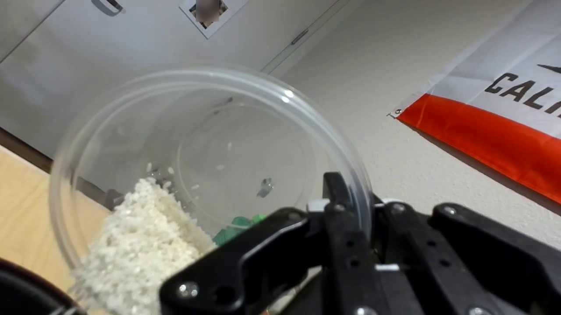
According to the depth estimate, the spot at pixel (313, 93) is 203 cm from the camera.
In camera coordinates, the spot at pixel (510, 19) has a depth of 127 cm.
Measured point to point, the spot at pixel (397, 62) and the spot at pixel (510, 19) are 49 cm apart.
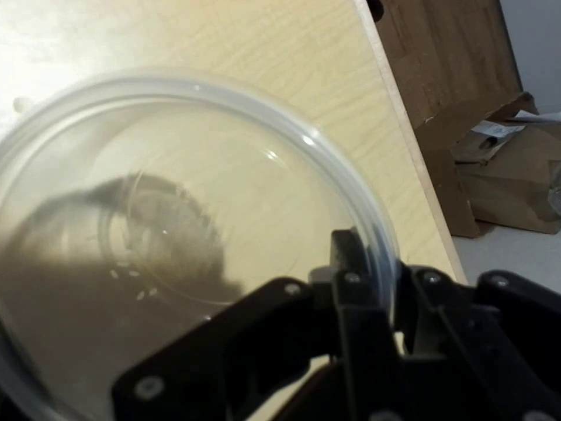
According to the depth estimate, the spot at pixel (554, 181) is 134 cm from the camera.
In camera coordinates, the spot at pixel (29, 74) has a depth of 27 cm.
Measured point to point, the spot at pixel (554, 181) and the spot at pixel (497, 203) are 18 cm apart.
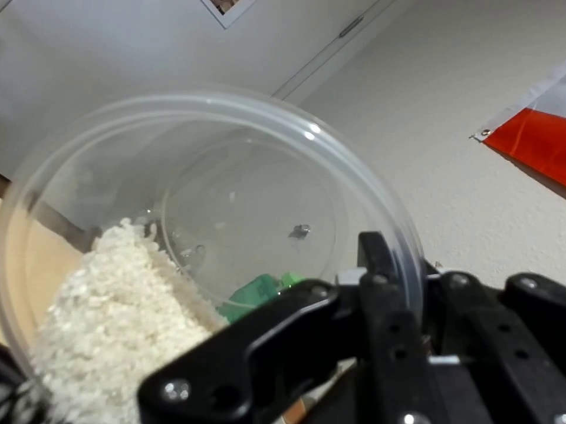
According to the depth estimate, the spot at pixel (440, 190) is 130 cm from the camera.
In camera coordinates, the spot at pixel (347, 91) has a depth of 221 cm.
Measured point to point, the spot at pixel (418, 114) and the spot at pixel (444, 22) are 62 cm apart.
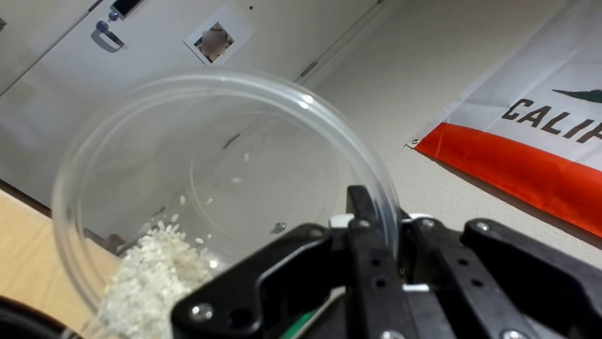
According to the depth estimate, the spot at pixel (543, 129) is 104 cm from the camera.
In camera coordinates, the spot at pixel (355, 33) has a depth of 239 cm.
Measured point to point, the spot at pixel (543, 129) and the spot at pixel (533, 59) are 37 cm apart.
